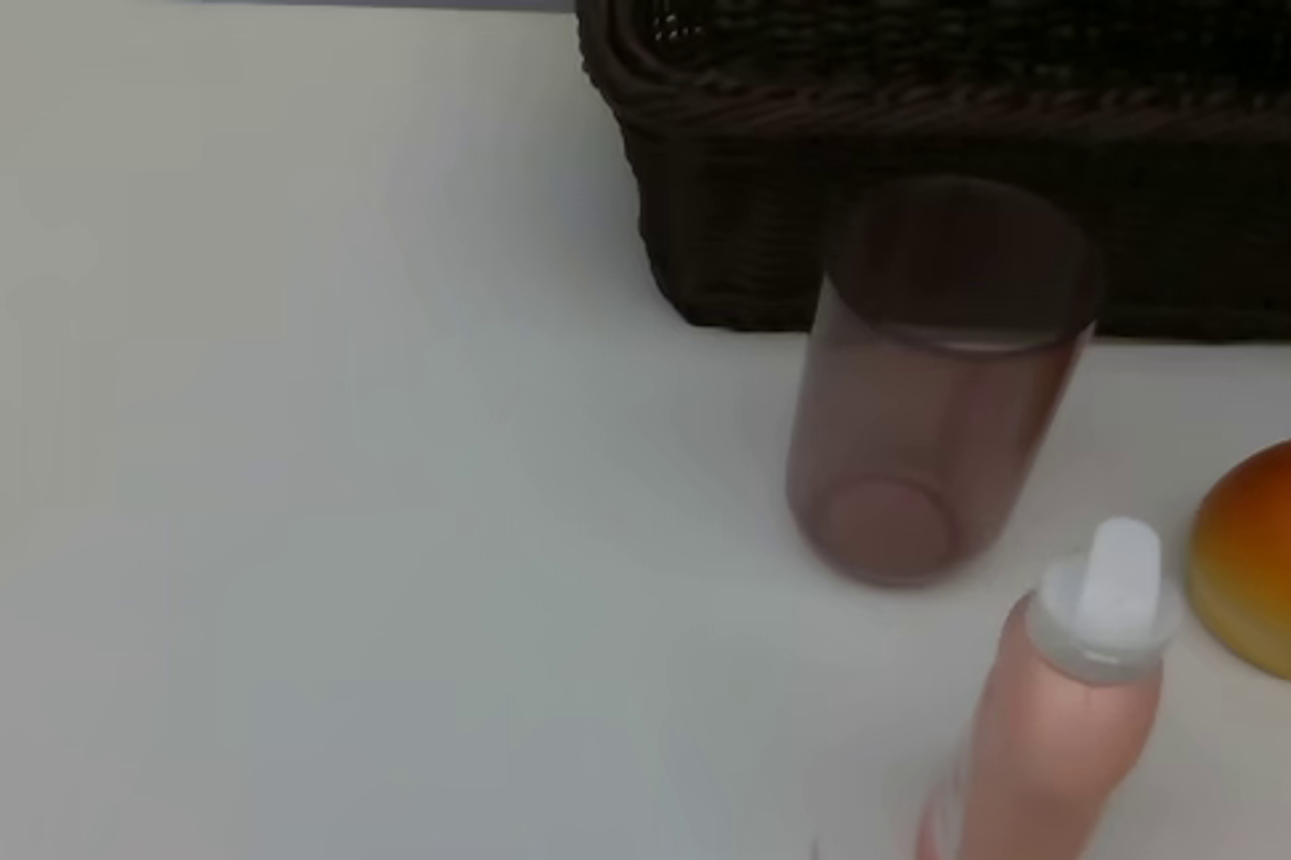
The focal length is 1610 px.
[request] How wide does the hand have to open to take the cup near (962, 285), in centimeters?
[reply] 6.4
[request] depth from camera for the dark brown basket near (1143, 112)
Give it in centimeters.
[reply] 44.1
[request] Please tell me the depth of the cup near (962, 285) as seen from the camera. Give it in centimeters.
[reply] 40.0
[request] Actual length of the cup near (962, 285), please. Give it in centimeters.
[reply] 11.0
